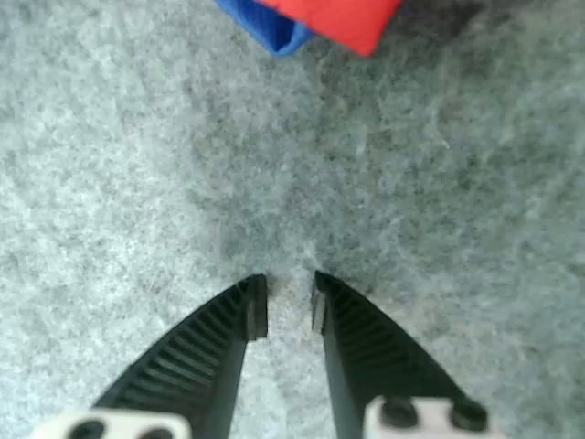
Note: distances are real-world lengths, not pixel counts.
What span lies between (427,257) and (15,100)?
0.456ft

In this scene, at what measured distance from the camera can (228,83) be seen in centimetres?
12.4

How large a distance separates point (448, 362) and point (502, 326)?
0.074ft

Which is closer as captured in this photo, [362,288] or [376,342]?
[376,342]

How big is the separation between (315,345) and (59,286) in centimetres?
10.0

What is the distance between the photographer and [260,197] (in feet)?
0.450

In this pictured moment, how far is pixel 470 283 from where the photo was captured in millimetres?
135

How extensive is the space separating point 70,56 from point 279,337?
116 millimetres

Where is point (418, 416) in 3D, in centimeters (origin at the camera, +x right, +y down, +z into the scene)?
(2.3, 3.5, 7.3)

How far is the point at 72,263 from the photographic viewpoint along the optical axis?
0.509ft

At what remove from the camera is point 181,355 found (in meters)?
0.097

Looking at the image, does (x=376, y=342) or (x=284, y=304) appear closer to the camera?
(x=376, y=342)

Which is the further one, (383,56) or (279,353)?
(279,353)

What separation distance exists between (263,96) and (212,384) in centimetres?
8.0

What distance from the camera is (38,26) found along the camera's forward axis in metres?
0.122

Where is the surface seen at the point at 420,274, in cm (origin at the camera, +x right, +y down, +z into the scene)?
(4.4, 1.9, 13.6)

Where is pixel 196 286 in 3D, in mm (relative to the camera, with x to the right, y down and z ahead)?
(-33, 26, 155)

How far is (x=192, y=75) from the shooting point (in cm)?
12.4

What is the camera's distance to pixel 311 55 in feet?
0.387

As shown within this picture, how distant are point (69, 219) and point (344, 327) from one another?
0.103 metres

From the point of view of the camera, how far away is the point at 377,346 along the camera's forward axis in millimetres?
101
